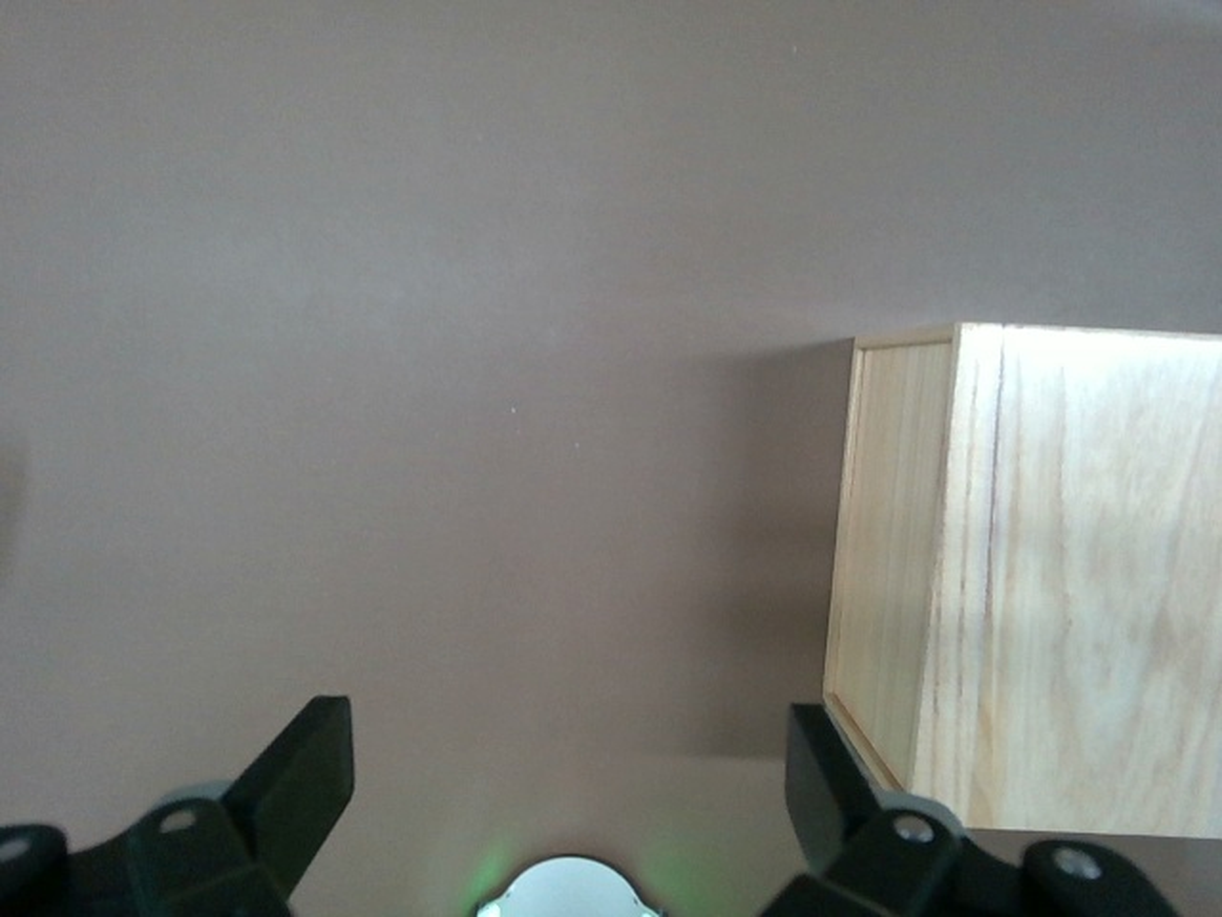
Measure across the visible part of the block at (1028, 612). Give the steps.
Physical size ≈ 33.9 cm
Opposite edges: (1019, 827), (1041, 327)
Size in the image = √((1041 − 1019)² + (827 − 327)²) = 500 px
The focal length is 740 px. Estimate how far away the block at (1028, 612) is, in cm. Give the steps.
Distance = focal length × physical size / size in the image = 740 × 33.9 / 500 = 50.2 cm
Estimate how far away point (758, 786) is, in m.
0.726
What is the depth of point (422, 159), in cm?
65.6
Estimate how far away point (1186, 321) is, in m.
0.679
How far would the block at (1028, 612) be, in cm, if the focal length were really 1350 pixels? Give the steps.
Distance = focal length × physical size / size in the image = 1350 × 33.9 / 500 = 91.5 cm
